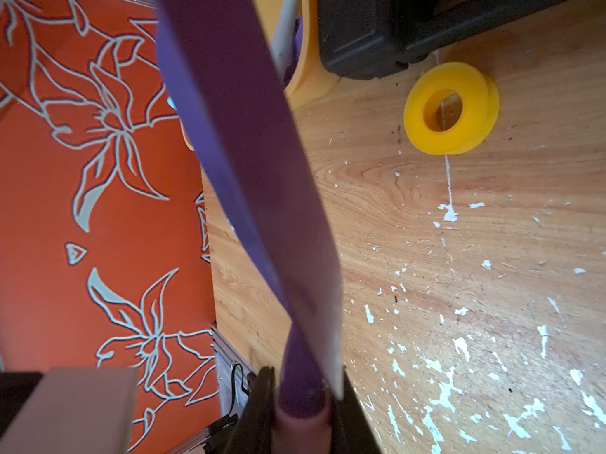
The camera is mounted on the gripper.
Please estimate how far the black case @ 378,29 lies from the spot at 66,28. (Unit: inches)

They're about 25 in apart.

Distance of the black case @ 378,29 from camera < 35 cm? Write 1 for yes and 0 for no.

1

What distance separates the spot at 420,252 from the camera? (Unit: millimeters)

The spot at 420,252 sits about 253 mm away.

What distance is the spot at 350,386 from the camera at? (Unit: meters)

0.08 m, roughly.

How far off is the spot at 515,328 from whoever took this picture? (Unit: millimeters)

205 mm, roughly.

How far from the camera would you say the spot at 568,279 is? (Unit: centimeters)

Roughly 18 cm from the viewpoint.

